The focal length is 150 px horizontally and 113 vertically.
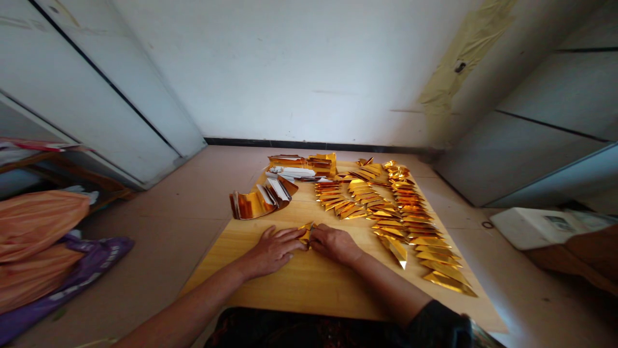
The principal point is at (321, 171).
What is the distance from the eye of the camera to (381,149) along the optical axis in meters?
1.851

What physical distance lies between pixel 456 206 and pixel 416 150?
0.882m

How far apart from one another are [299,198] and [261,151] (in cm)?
169.1

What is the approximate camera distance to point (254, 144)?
169.0 cm

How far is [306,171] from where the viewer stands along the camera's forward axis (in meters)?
0.518

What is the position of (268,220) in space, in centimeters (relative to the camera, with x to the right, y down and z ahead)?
(-14.8, 18.1, 42.6)

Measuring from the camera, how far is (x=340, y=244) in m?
0.314

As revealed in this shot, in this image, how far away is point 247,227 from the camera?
40.7 centimetres

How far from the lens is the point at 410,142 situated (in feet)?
5.365

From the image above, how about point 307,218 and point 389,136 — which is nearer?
point 307,218

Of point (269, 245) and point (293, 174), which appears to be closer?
point (269, 245)

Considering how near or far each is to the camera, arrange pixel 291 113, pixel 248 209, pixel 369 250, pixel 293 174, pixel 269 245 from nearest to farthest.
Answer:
pixel 269 245 → pixel 369 250 → pixel 248 209 → pixel 293 174 → pixel 291 113

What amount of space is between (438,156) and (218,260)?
1878 mm

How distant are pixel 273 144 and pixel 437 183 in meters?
1.719

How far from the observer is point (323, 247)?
0.331 meters

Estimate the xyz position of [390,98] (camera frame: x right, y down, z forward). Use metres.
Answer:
(0.603, -0.851, 1.318)

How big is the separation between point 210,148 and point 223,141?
18.5 cm

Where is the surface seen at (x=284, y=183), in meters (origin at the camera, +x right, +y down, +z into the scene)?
(-0.121, 0.050, 0.510)

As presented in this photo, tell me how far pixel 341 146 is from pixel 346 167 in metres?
1.151

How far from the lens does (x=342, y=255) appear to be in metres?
0.300

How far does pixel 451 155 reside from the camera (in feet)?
4.470

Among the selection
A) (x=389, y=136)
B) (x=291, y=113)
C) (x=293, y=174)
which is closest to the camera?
(x=293, y=174)

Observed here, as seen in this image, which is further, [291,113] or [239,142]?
[239,142]
